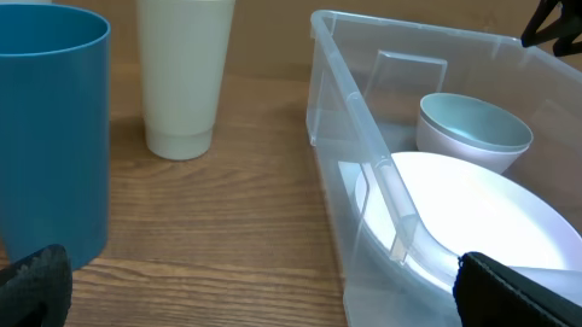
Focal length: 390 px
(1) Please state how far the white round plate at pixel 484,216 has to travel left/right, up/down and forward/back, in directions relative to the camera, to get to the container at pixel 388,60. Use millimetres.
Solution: 44 millimeters to the left, 163 millimeters up, 139 millimeters forward.
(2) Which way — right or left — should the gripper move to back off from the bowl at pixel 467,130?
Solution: Left.
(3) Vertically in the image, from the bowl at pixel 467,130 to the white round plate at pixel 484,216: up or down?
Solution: Down.
